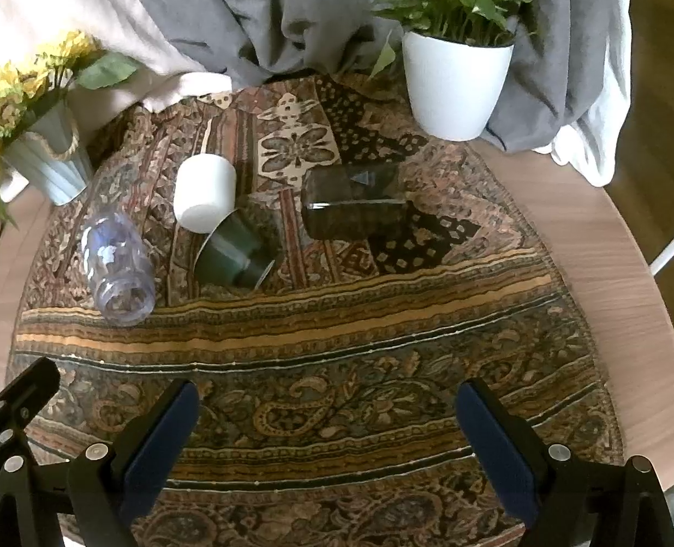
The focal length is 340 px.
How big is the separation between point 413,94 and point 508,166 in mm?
158

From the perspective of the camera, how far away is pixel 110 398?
249 millimetres

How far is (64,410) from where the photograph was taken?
9.41 inches

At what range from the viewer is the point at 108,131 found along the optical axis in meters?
0.468

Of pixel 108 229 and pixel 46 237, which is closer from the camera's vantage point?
pixel 108 229

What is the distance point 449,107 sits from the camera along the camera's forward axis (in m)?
0.373

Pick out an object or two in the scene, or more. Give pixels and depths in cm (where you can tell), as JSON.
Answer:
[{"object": "dark smoky square glass", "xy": [354, 202]}, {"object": "green plant", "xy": [455, 76], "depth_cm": 32.5}, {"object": "white cup", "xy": [204, 192], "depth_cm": 30.9}]

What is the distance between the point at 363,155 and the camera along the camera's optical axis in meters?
0.405

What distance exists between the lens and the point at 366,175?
299 millimetres

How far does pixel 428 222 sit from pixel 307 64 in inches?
13.30

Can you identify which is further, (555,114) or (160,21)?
(160,21)

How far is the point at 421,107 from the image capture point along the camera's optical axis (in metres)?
0.400

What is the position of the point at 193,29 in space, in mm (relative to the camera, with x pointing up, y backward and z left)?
(410, -410, 232)

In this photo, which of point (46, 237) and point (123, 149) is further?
point (123, 149)

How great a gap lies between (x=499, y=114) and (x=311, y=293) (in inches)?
14.08

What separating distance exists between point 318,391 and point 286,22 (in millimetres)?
464

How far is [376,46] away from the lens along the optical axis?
1.407 ft

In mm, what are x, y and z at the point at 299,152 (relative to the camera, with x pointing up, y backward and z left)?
(158, -416, 47)
